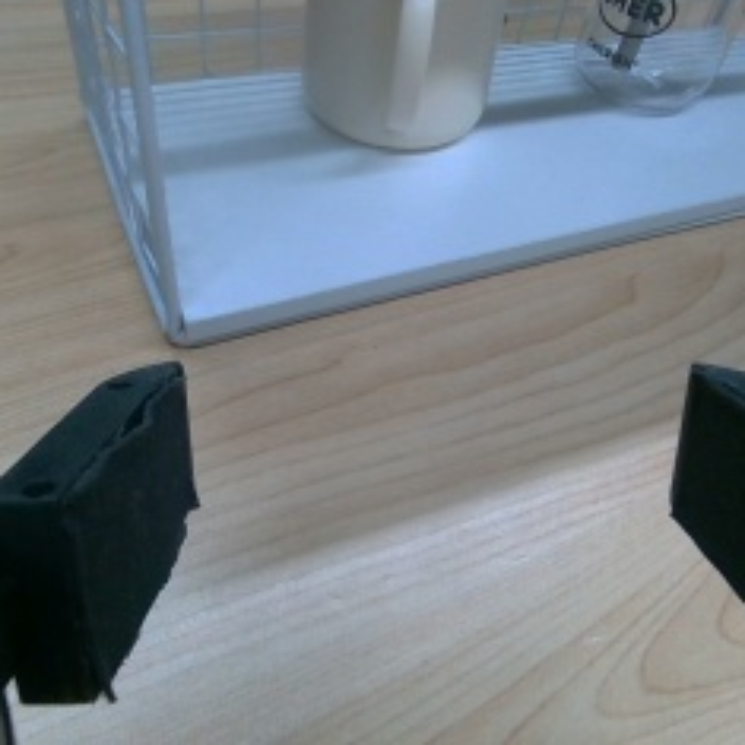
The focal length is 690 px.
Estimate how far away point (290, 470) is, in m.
0.208
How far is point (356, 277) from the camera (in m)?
0.246
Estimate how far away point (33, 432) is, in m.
0.206
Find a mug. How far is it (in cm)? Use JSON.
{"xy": [401, 61], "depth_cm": 24.3}
